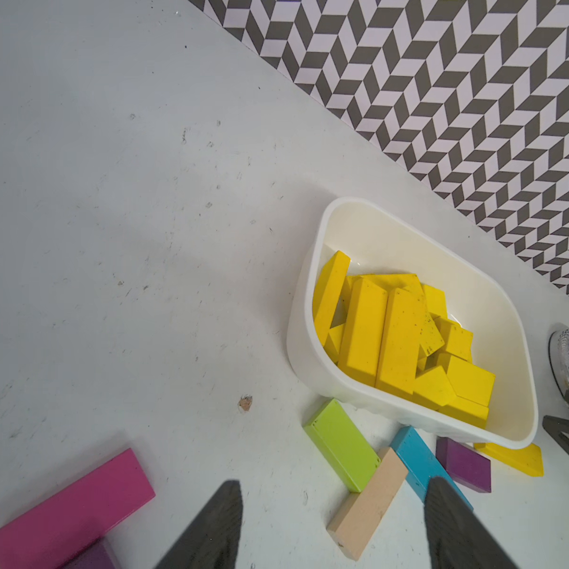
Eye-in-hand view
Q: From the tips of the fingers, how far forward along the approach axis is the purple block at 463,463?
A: 14.3 centimetres
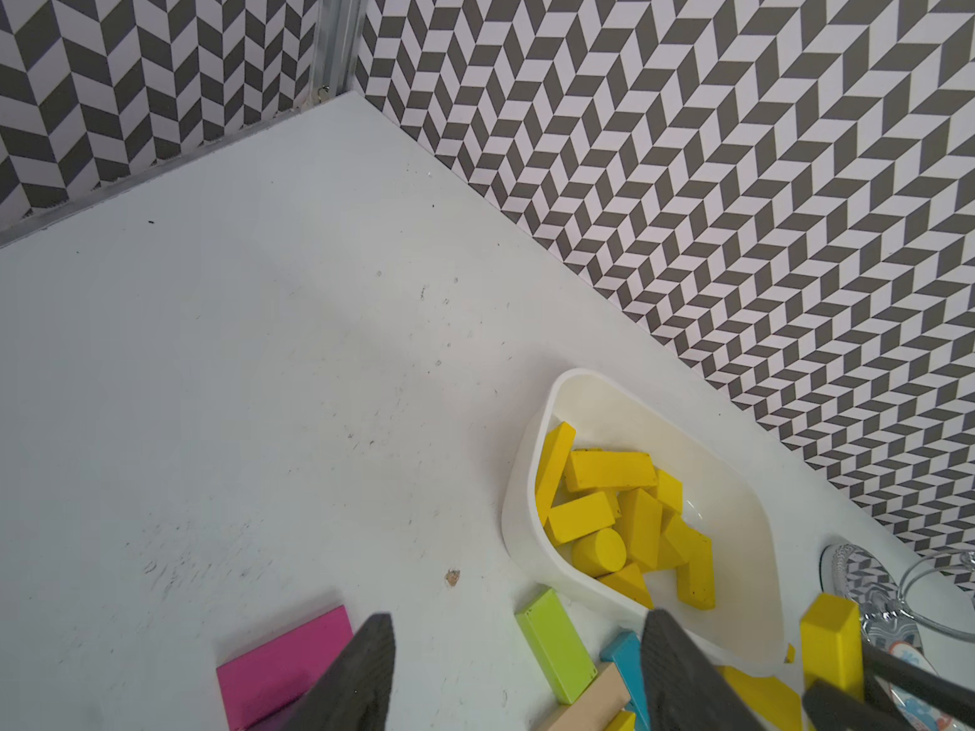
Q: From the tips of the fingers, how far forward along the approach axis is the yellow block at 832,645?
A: 4.9 centimetres
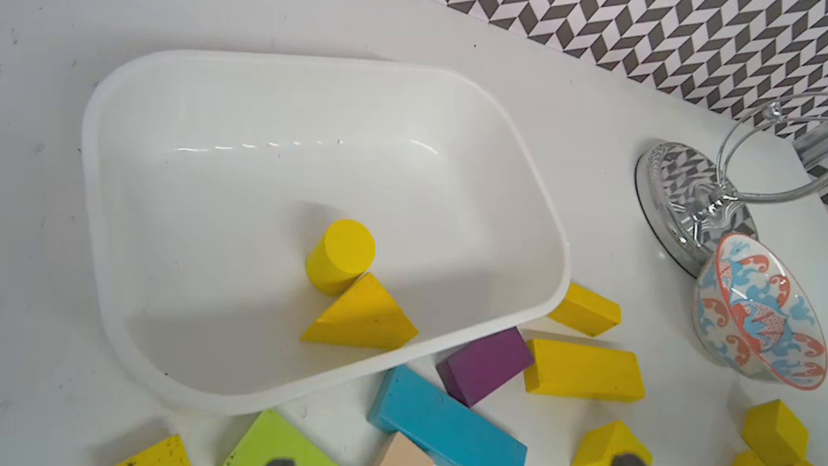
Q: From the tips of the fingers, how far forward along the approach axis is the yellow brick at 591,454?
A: 15.8 centimetres
